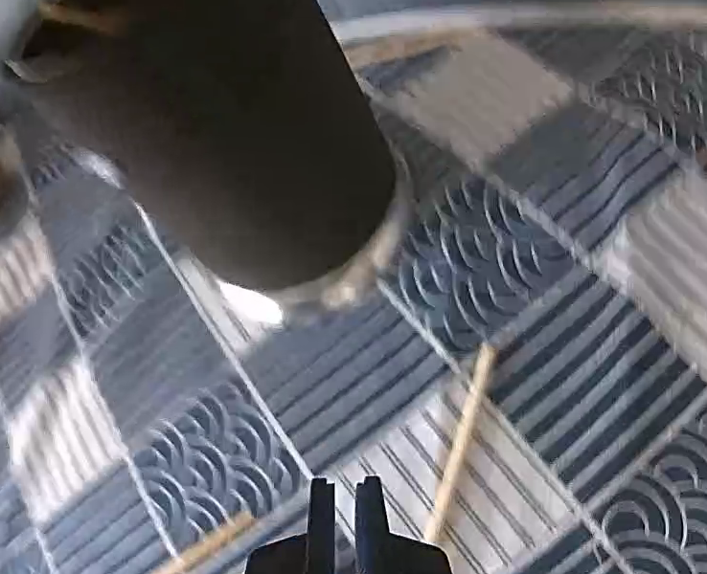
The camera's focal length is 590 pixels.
Query: Which is closest to the camera between the spot at 127,225 and the spot at 522,511?
Result: The spot at 522,511.
Query: Does the spot at 695,374 appear deeper in the image than the spot at 525,69?
Result: No.
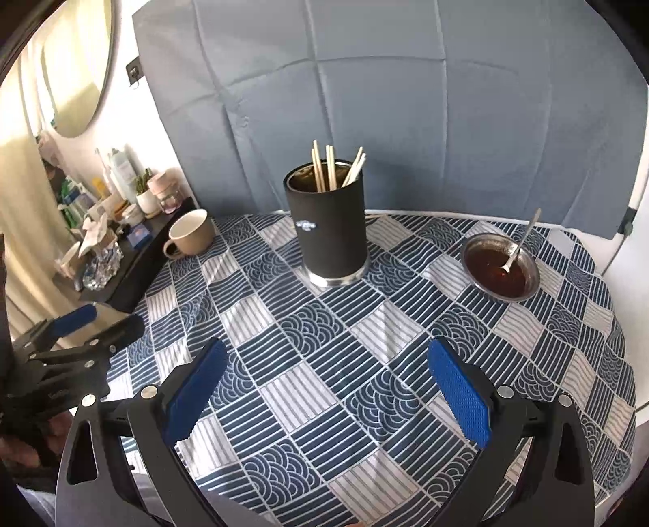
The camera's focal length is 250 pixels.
Query: Which is closest to the camera between the spot at 350,404 and the spot at 167,297?
Result: The spot at 350,404.
Query: Does the spot at 171,358 appear deeper in the image than the spot at 227,425?
Result: Yes.
